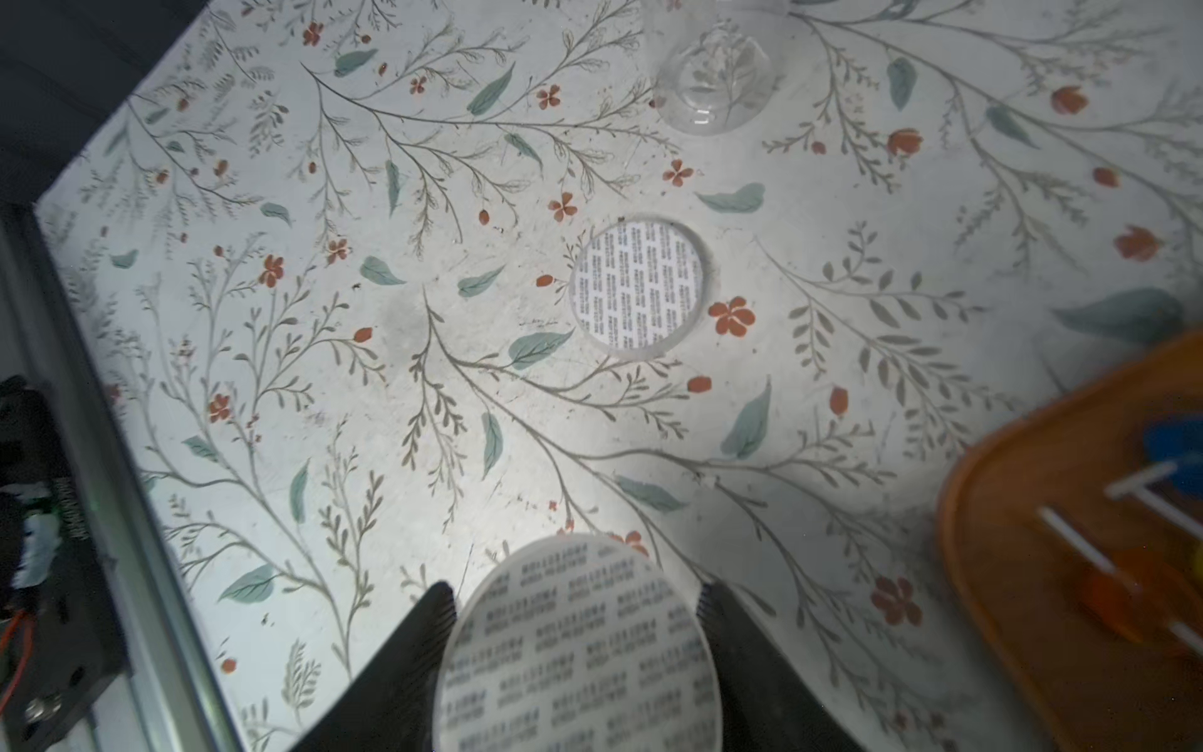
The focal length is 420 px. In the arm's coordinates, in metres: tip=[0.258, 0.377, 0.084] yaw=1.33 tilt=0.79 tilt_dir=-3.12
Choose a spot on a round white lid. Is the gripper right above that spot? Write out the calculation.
Round white lid: pixel (580, 658)
Spot straight below the gripper: (585, 609)
Gap right in the image ≈ 0.003 m
Gap up in the image ≈ -0.004 m
Image right, in the arm's axes = (cos(yaw), sin(yaw)) = (cos(1.33), sin(1.33)) = (0.238, 0.971)
Image up, in the arm's axes = (-sin(yaw), cos(yaw)) = (-0.971, 0.238)
Move = gap right * image right + gap up * image up = 0.003 * (0.238, 0.971) + (-0.004) * (-0.971, 0.238) = (0.005, 0.002) m
New position = tip + move = (0.258, 0.377) + (0.005, 0.002) = (0.263, 0.379) m
Distance to move = sqrt(0.005^2 + 0.002^2) = 0.005 m
Lined up (within 0.02 m)? 0.005 < 0.02, so yes
